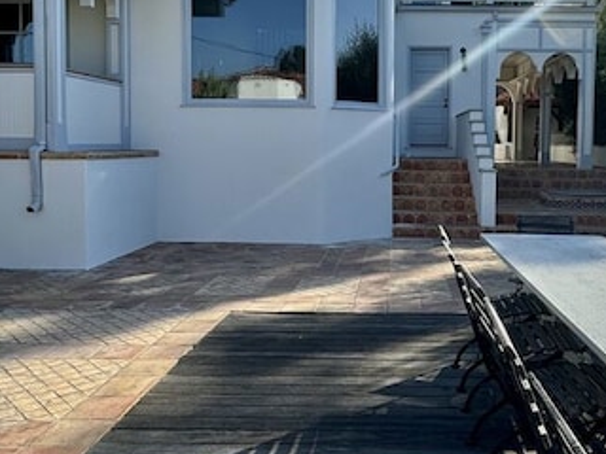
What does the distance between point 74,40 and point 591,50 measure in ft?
30.2

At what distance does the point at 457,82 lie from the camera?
44.0 ft

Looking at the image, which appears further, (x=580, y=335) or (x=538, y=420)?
(x=580, y=335)

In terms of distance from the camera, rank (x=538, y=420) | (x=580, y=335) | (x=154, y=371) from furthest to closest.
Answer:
(x=154, y=371) > (x=580, y=335) > (x=538, y=420)

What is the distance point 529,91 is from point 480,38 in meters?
7.15

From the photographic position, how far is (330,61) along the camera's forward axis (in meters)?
9.30

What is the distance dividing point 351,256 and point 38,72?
13.6 feet

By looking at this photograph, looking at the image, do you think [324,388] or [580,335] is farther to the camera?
[324,388]

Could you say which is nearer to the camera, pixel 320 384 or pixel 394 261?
pixel 320 384

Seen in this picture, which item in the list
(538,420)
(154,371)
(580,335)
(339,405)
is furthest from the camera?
(154,371)

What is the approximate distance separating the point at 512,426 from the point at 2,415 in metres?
2.63

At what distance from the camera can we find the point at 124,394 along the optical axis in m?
4.13

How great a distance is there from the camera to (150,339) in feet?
17.2

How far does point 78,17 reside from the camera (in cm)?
979

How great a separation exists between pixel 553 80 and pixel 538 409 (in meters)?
15.8

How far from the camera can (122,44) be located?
9.36m

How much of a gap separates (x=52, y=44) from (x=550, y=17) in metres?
9.21

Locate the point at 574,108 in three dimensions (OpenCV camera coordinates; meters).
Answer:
(7.22, -3.14, 17.87)

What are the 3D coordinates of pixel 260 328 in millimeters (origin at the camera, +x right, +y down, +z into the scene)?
(-309, 756, 5424)

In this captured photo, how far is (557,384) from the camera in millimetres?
3013

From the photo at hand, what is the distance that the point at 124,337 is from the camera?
17.5 ft

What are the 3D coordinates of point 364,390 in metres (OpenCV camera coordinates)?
(0.35, 0.91, 4.00)

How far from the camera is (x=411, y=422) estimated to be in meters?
3.54
